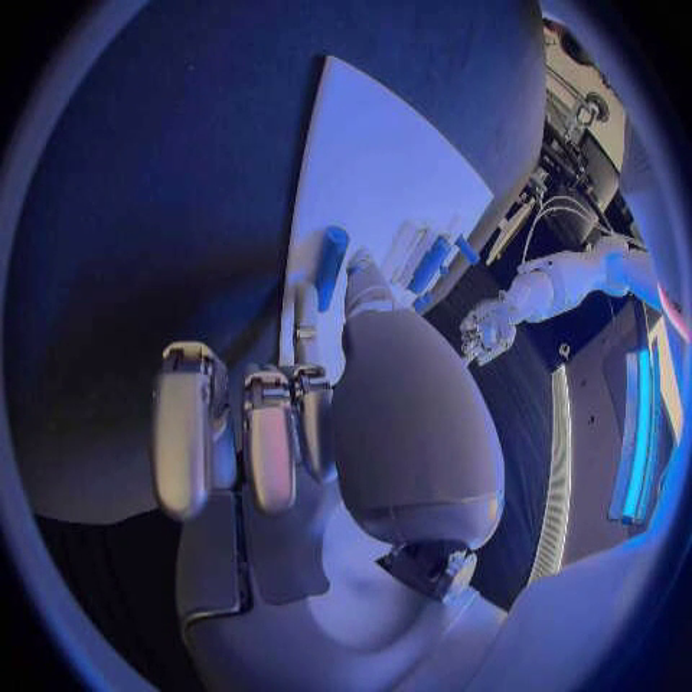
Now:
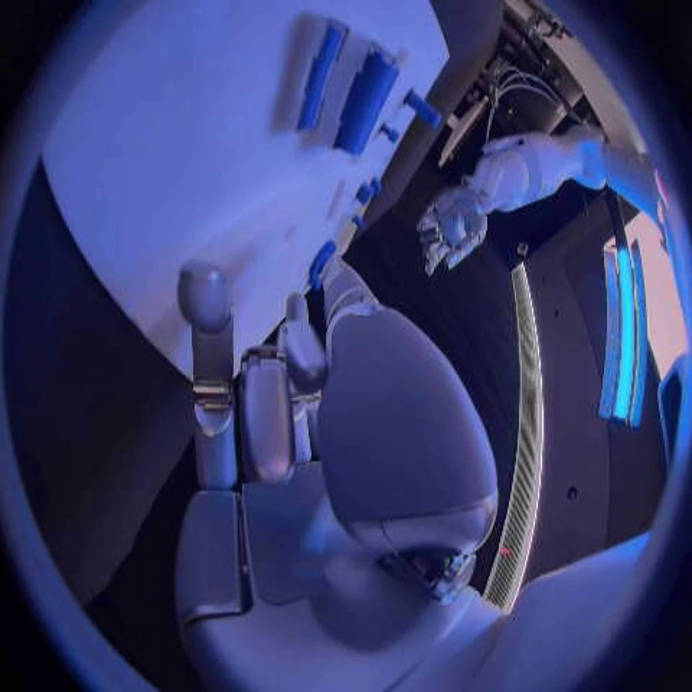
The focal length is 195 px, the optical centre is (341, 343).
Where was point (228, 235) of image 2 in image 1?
[336, 325]
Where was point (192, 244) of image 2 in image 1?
[319, 326]
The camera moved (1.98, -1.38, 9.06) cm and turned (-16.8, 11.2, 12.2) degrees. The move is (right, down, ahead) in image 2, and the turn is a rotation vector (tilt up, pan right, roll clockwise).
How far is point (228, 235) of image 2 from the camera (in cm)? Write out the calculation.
Same point in image 1: (336, 325)
Lens distortion: too large to triangulate
Depth ≈ 11.4 cm
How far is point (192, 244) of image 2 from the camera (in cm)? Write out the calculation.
Same point in image 1: (319, 326)
Lens distortion: too large to triangulate
Depth ≈ 9.1 cm
